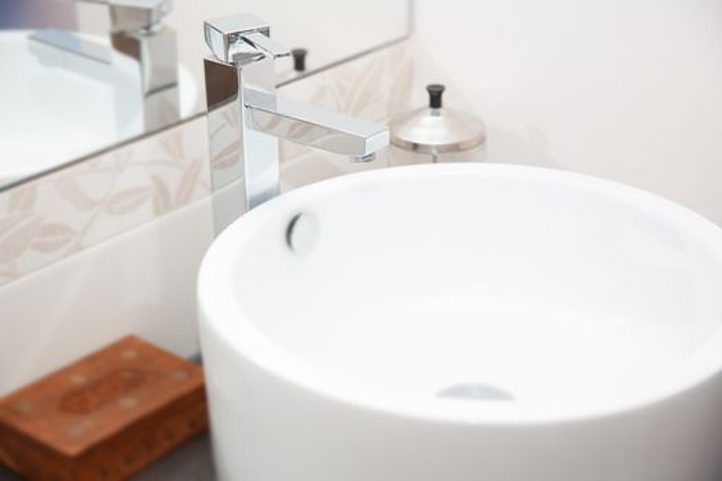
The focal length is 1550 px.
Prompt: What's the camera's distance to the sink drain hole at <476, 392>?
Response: The sink drain hole at <476, 392> sits about 128.5 cm away.

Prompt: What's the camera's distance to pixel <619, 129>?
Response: Pixel <619, 129> sits about 148.1 cm away.

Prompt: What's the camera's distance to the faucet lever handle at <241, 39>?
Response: The faucet lever handle at <241, 39> sits about 121.0 cm away.

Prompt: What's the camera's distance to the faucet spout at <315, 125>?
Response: The faucet spout at <315, 125> sits about 122.3 cm away.

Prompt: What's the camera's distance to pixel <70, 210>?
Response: Pixel <70, 210> sits about 130.6 cm away.

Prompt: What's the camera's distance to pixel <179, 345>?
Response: Pixel <179, 345> sits about 144.6 cm away.

